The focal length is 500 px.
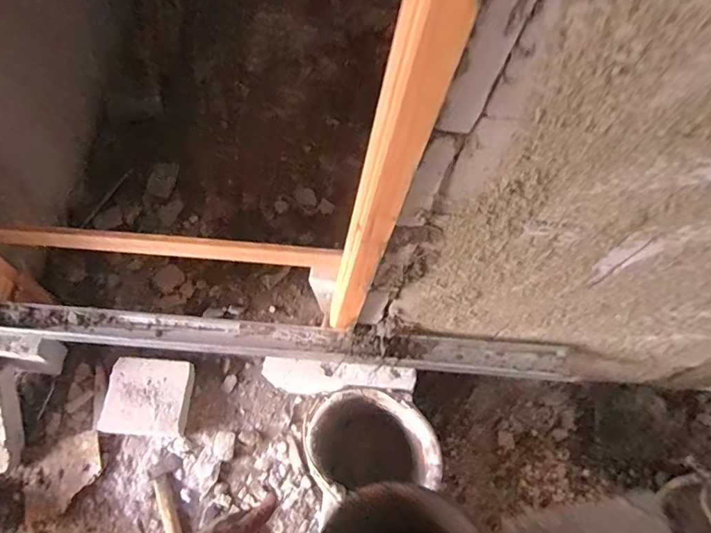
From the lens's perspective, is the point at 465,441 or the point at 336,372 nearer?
the point at 336,372

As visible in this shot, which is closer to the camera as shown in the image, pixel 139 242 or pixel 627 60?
pixel 627 60

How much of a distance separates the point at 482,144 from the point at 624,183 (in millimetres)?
202

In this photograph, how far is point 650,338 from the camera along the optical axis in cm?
113.4

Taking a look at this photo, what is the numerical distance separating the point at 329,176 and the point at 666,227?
3.846ft

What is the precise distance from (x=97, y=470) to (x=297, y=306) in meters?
0.67

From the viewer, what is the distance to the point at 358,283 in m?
0.90

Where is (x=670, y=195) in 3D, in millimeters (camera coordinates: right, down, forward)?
(400, -90, 680)

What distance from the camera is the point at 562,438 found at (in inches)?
54.45

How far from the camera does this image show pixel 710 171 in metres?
0.64

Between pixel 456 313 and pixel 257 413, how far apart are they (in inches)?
23.93

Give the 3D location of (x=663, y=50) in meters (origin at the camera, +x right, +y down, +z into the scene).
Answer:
(0.277, -0.196, 0.485)

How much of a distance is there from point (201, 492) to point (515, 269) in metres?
0.90

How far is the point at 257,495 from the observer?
3.943ft

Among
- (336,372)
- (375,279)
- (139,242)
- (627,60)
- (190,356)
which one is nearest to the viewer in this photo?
(627,60)

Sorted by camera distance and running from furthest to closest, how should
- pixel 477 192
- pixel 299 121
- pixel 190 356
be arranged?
pixel 299 121 → pixel 190 356 → pixel 477 192

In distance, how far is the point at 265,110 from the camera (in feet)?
6.02

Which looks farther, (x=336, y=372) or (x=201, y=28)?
(x=201, y=28)

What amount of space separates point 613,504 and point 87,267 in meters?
1.51

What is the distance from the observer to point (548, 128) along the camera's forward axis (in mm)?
577

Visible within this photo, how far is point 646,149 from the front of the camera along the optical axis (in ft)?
1.98

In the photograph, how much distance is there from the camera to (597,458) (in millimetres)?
1363

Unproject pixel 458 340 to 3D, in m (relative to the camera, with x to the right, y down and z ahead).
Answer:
(0.229, 0.170, 1.151)
